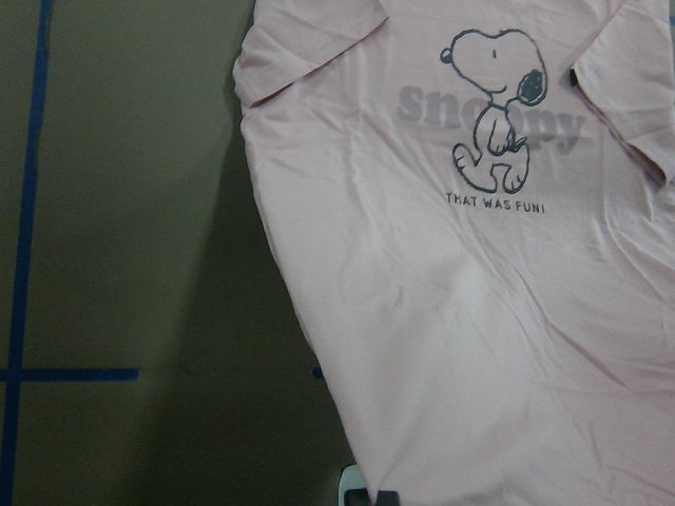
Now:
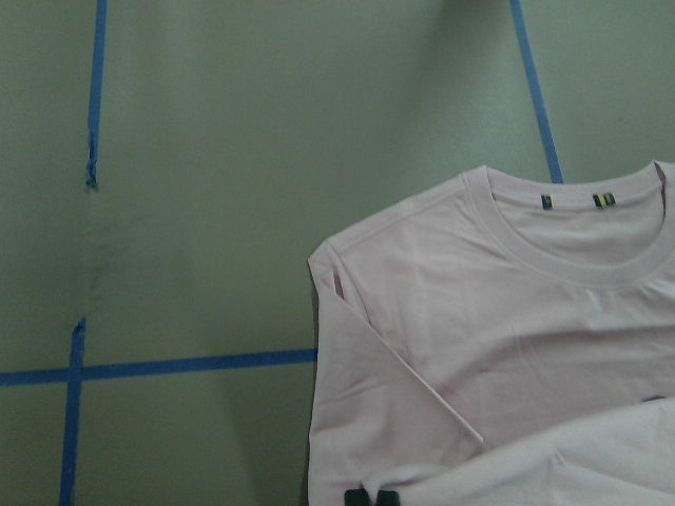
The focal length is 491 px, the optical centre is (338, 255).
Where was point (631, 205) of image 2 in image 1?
out of view
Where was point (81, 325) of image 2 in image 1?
out of view
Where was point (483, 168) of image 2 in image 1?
out of view
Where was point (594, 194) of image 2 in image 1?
out of view
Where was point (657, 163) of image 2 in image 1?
out of view
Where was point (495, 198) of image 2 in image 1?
out of view
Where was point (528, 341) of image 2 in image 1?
out of view
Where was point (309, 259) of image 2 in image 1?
out of view
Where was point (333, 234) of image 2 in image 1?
out of view
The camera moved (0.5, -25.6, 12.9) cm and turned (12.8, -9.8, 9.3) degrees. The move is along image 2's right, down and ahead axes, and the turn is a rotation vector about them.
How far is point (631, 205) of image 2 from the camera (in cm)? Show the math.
Match in image 1: out of view, so can't triangulate
Estimated depth ≈ 42.1 cm
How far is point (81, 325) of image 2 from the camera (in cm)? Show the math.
Match in image 1: out of view, so can't triangulate
Estimated depth ≈ 37.5 cm
